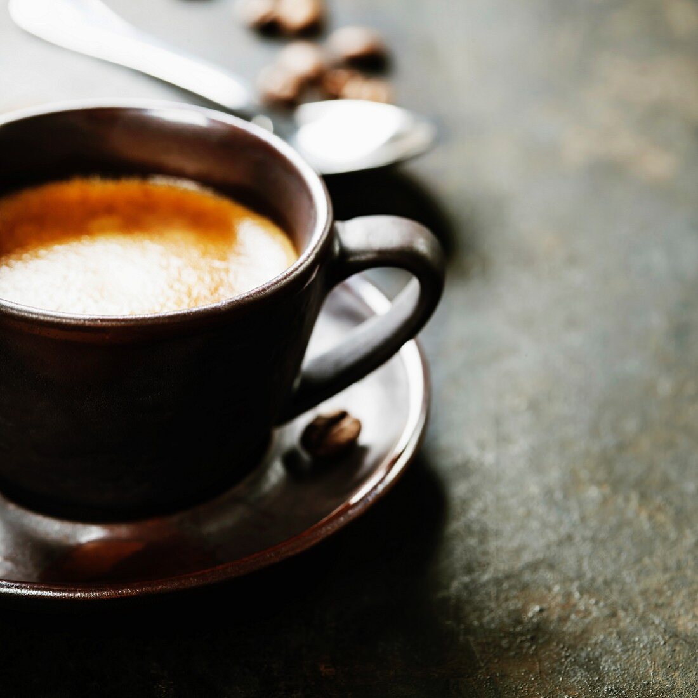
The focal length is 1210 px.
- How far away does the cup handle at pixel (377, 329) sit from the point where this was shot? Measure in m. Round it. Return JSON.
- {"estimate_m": 0.20}
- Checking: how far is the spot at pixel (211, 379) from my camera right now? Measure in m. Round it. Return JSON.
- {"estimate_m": 0.17}
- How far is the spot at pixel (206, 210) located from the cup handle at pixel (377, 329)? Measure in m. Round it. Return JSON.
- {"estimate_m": 0.04}
